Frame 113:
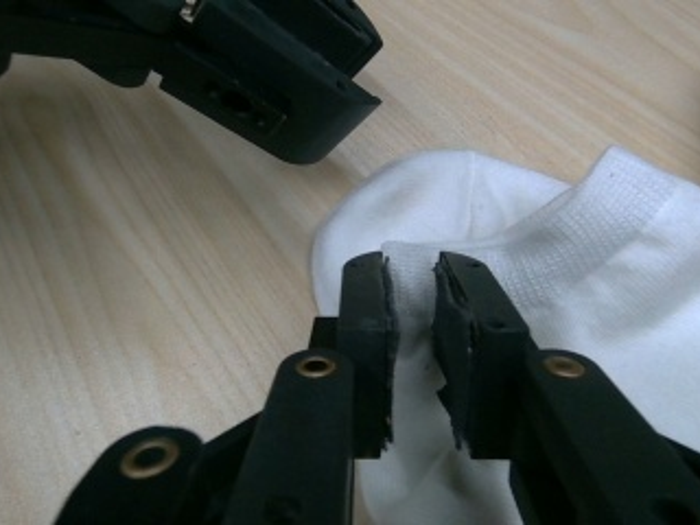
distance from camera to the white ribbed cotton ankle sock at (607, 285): 9.5 centimeters
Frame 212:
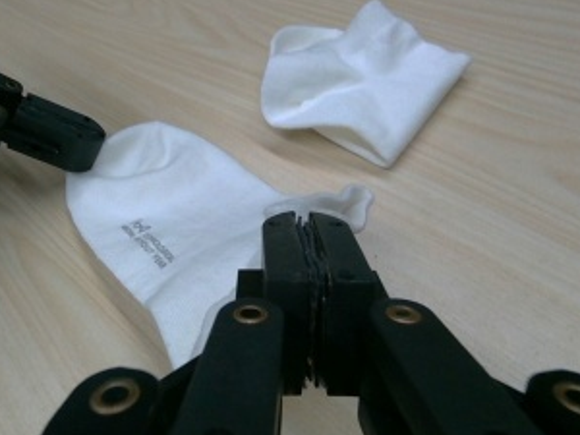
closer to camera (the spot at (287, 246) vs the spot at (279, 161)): The spot at (287, 246)
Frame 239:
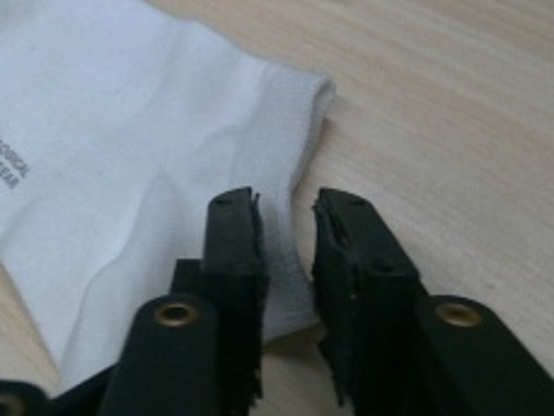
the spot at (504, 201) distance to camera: 12.3 centimeters
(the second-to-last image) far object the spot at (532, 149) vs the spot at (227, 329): The spot at (532, 149)
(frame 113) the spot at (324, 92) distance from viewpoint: 9.4 centimeters
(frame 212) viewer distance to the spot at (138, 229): 18.9 centimeters
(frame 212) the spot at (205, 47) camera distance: 27.5 centimeters
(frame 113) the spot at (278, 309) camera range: 11.9 centimeters
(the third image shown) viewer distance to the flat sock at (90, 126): 12.7 centimeters
